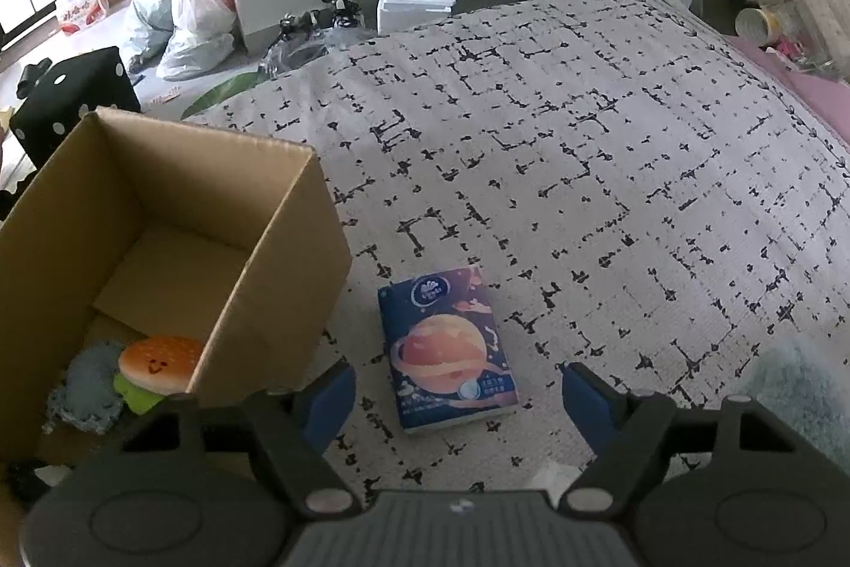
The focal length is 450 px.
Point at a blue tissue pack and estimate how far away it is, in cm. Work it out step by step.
Location: (442, 341)
Endpoints: (390, 361), (498, 335)
Size in pixels = √((498 − 390)² + (361 − 335)²) = 111 px
Physical size ≈ 4.9 cm
Distance from the camera = focal length × physical size ÷ size in pixels = 450 × 4.9 ÷ 111 = 19.9 cm
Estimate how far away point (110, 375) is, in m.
0.166
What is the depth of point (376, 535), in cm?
5.2
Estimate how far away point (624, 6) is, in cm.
39.6
